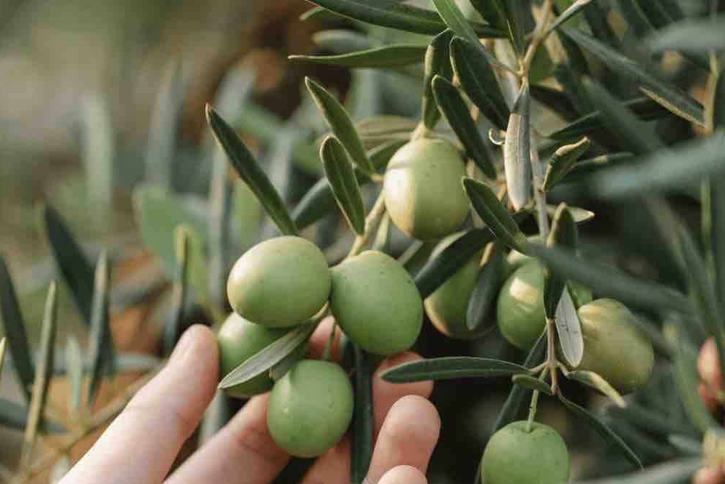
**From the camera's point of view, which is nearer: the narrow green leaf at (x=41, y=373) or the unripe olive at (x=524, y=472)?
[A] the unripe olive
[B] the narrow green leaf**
A

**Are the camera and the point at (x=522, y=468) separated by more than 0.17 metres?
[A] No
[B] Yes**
B

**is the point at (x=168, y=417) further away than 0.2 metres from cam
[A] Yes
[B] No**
A

